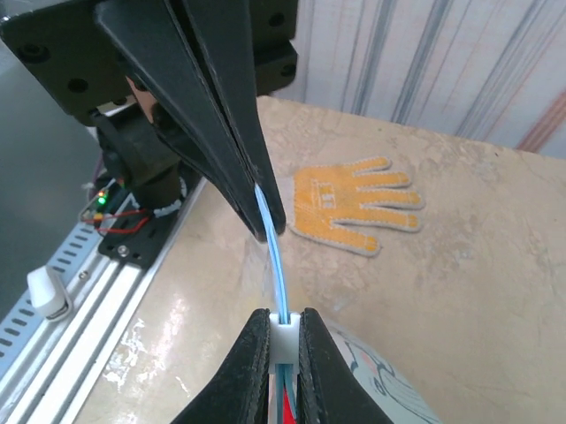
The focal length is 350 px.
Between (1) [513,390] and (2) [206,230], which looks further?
(2) [206,230]

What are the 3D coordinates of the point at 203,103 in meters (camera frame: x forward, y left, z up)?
(0.101, 0.022, 0.031)

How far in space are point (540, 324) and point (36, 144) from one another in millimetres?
714

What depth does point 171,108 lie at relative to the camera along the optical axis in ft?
0.34

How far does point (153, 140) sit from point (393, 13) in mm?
390

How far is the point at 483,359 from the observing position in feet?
1.18

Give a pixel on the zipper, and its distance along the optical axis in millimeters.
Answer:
[277, 265], 97 millimeters

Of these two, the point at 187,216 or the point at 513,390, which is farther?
the point at 187,216

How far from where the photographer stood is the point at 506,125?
1.906ft

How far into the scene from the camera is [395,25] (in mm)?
511

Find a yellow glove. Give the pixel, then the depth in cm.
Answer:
(354,201), 46.8 cm

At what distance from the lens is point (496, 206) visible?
47.6 centimetres

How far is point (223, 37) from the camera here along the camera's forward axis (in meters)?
0.10

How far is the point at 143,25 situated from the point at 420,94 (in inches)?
22.65

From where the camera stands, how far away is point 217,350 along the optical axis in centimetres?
36.1

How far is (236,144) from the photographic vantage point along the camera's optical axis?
104mm

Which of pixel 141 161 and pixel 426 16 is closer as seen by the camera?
pixel 141 161

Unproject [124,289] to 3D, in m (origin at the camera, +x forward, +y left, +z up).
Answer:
(0.397, 0.180, -0.091)

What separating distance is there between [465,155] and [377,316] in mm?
307
